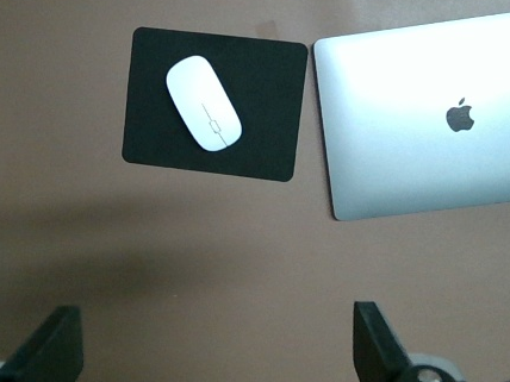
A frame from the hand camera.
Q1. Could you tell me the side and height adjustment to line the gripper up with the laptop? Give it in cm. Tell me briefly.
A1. Jog 24.8 cm right and 6.0 cm up.

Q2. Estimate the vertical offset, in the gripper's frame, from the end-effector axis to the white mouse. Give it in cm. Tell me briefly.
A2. About 9.1 cm up.

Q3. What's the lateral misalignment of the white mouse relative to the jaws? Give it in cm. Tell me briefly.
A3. Best guess: 5.3 cm left.

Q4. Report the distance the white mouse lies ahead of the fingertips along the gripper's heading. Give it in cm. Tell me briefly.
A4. Approximately 36.4 cm.

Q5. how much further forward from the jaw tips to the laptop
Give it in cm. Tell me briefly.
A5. About 35.8 cm.

